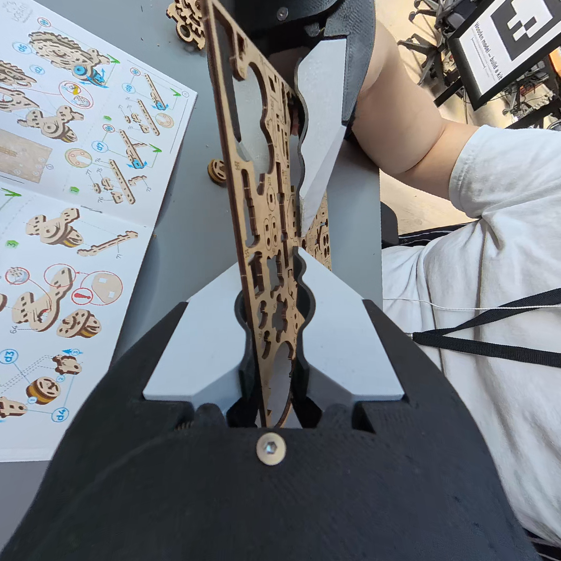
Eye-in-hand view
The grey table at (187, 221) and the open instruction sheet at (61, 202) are 8cm apart.
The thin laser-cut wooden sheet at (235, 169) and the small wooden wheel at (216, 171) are 15cm apart.
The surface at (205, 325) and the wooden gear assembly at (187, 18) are 31cm apart.
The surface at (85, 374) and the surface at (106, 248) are 8cm apart.
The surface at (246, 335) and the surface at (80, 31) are 29cm apart.
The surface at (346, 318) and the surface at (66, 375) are 17cm apart.
